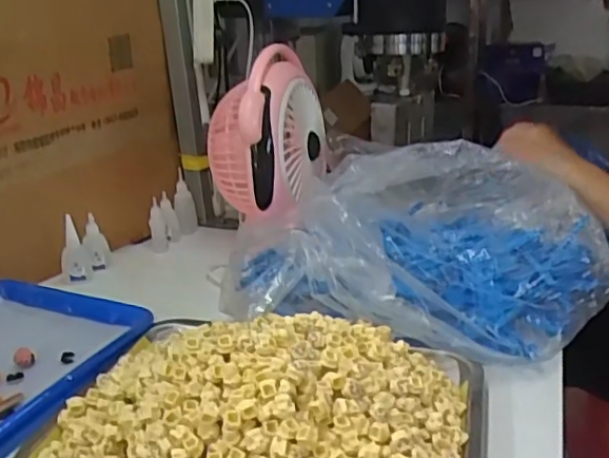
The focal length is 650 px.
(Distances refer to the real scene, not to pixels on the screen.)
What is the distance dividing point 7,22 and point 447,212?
561 millimetres

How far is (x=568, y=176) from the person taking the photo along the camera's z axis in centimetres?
79.1

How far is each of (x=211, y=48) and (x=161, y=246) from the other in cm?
30.5

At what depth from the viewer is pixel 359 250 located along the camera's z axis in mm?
625

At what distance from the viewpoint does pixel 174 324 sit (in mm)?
700

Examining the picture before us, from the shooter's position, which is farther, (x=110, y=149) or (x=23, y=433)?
(x=110, y=149)

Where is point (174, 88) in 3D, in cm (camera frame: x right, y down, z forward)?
(-19.9, -21.5, 99.4)

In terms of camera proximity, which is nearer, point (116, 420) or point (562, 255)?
point (116, 420)

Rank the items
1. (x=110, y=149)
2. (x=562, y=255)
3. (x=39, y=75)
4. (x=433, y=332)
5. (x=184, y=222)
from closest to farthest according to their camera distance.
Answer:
(x=433, y=332)
(x=562, y=255)
(x=39, y=75)
(x=110, y=149)
(x=184, y=222)

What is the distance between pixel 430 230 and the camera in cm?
76.0

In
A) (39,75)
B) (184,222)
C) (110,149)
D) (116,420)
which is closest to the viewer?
(116,420)

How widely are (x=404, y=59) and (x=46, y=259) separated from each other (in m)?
0.698

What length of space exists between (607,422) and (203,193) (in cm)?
94.5

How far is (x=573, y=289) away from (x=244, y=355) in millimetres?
372

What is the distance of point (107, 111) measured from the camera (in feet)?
2.979

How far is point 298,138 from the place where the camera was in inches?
35.06

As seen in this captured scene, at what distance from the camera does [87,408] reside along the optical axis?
0.550m

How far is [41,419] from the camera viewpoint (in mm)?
555

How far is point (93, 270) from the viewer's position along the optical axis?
34.71 inches

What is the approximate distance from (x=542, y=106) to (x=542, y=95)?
0.143 ft

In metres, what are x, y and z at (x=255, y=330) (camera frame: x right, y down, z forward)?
(-0.043, 0.089, 0.571)

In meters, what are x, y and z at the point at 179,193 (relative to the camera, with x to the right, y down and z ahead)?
(-0.197, -0.056, 1.029)

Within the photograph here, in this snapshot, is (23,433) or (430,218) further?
(430,218)
